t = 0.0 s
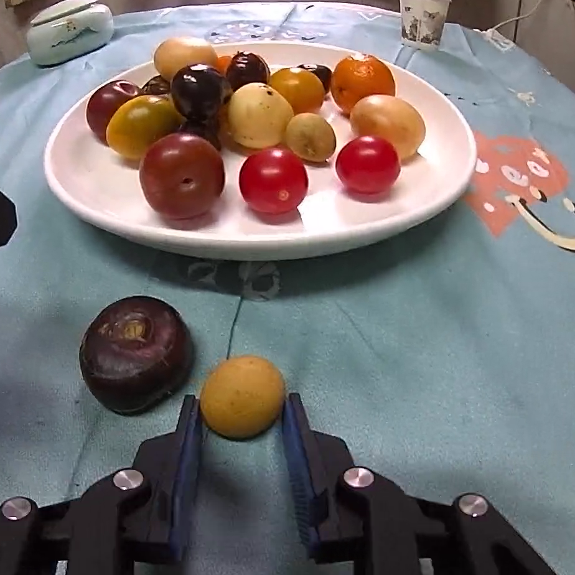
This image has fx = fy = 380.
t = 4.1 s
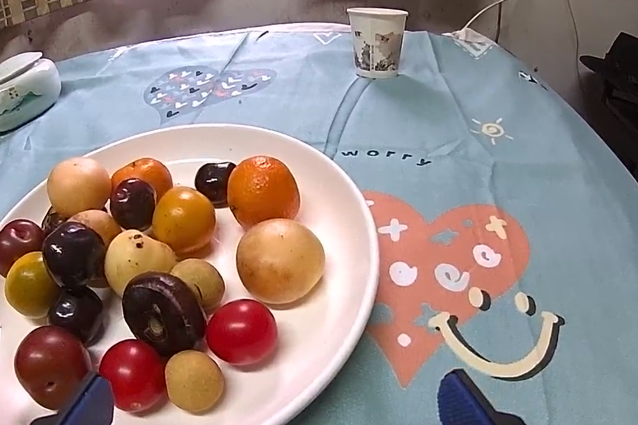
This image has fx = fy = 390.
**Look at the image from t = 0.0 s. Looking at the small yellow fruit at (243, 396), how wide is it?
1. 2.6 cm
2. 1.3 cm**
1

